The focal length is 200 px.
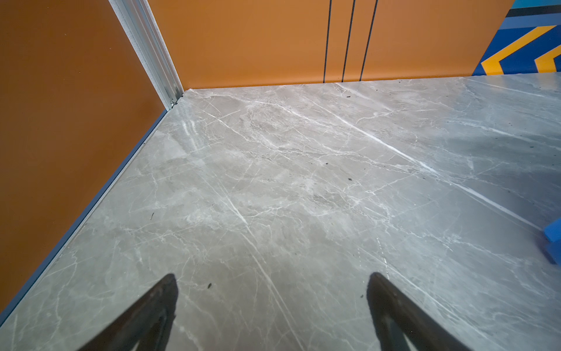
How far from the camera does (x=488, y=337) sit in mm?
131

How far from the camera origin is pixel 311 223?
197 millimetres

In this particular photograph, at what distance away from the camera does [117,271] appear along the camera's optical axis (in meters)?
0.186

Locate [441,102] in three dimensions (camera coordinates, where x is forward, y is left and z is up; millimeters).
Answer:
(305, -259, 101)

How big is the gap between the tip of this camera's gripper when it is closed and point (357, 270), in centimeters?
10.3

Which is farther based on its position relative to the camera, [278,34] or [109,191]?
[278,34]

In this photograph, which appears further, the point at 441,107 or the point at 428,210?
the point at 441,107

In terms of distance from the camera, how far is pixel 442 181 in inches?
8.36

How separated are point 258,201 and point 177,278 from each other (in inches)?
3.94

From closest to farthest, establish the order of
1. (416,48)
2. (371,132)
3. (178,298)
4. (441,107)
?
(178,298) → (371,132) → (441,107) → (416,48)

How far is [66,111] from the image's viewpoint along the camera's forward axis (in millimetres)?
263

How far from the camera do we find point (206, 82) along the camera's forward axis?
0.445 m

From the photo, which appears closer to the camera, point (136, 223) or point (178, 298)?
point (178, 298)

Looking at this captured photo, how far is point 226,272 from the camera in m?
0.175

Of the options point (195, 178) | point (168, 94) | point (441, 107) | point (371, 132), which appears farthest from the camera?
point (168, 94)

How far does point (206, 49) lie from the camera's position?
1.302ft

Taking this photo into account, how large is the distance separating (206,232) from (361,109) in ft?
0.925

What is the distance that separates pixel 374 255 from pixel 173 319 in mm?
156

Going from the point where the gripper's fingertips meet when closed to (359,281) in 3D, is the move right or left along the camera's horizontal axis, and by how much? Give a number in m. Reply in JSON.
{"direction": "right", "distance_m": 0.069}

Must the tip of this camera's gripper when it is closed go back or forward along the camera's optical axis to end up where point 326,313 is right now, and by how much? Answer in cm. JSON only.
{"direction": "forward", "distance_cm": 5.5}

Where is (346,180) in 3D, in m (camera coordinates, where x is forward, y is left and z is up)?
(0.227, -0.082, -0.009)

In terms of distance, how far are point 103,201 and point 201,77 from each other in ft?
1.004

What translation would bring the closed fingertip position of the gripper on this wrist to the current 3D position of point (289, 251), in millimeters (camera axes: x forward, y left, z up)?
(87, -14, -17)

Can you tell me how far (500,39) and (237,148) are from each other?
481mm

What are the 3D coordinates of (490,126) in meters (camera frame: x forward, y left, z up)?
(0.260, -0.285, 0.056)

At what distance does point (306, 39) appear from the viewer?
369mm

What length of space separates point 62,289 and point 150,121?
0.309 m
